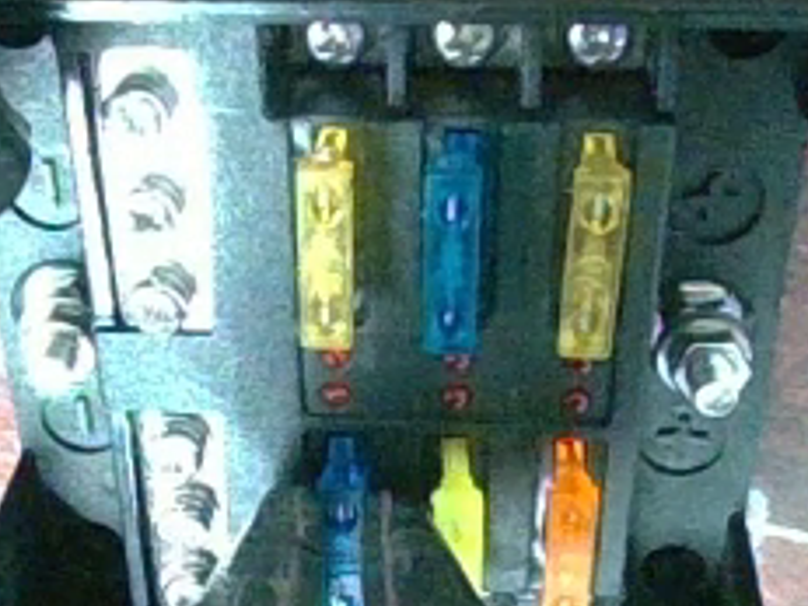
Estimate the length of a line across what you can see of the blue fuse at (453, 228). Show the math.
Real size: about 2.1 cm
Endpoints: (448, 355), (458, 131)
Size in the image = sqrt((458 - 448)^2 + (355 - 131)^2) = 224 px
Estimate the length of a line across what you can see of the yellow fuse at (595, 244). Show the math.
Real size: about 2.2 cm
Endpoints: (584, 360), (606, 134)
Size in the image = sqrt((606 - 584)^2 + (360 - 134)^2) = 227 px
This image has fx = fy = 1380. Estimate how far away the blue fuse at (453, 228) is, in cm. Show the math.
Depth = focal length * real size / size in the image = 1380 * 2.1 / 224 = 12.9 cm
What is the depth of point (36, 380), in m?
0.146
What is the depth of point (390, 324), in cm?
13.7
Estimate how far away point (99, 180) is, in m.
0.132
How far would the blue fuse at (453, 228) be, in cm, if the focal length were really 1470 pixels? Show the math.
Depth = focal length * real size / size in the image = 1470 * 2.1 / 224 = 13.8 cm
